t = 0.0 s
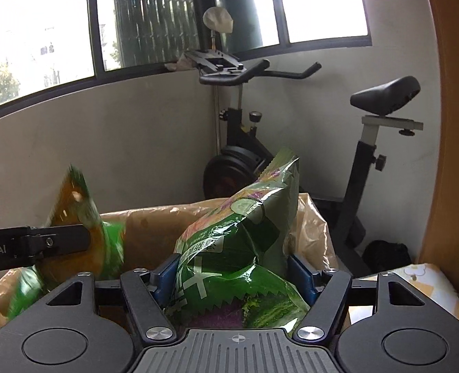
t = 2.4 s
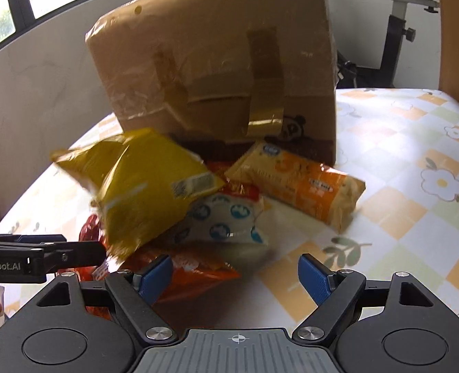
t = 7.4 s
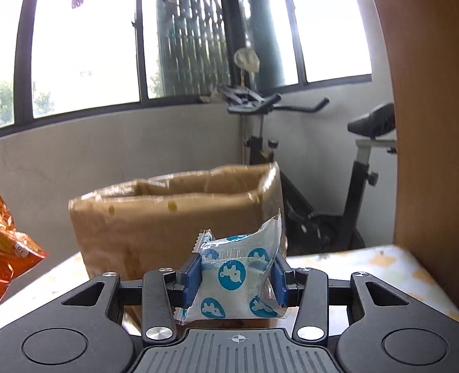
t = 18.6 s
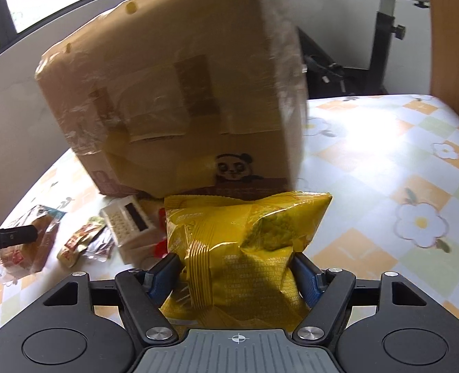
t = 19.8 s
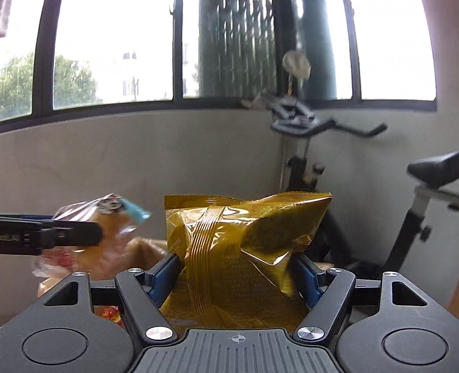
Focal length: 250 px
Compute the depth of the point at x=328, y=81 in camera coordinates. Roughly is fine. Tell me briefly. It's about 1395 mm away.
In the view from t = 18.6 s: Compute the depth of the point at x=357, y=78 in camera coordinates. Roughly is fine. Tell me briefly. I'd estimate 854 mm.
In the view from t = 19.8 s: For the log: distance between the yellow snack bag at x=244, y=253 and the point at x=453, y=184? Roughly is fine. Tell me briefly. ~885 mm
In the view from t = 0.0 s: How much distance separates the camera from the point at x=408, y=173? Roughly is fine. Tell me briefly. The point at x=408, y=173 sits about 871 mm away.
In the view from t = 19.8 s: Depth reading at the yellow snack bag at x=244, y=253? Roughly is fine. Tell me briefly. 113 mm from the camera.
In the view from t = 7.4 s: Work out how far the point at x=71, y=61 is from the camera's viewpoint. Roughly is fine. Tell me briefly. It's roughly 1160 mm from the lens.
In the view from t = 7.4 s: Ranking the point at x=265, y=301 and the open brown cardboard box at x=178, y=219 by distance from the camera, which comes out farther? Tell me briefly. The open brown cardboard box at x=178, y=219 is further away.
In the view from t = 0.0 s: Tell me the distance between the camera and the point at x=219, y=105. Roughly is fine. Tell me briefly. The camera is 1447 mm from the point at x=219, y=105.
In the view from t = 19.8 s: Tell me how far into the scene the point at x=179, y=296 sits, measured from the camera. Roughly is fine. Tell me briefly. Around 113 mm.
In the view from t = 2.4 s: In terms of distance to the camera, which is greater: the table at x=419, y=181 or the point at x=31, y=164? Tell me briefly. The point at x=31, y=164 lies farther out.
